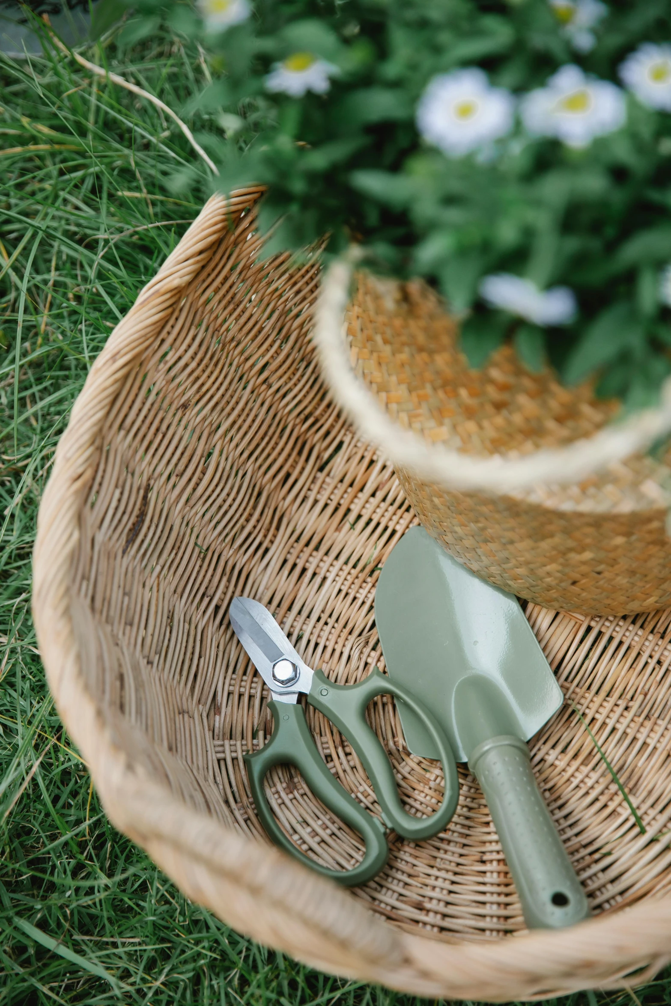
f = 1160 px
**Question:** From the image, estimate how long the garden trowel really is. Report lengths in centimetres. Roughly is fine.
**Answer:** 27 centimeters

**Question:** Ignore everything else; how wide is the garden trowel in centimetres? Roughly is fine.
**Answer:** 10 centimeters

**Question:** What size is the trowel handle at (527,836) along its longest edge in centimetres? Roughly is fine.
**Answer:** 11 centimeters

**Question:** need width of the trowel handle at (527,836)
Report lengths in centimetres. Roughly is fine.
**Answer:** 3 centimeters

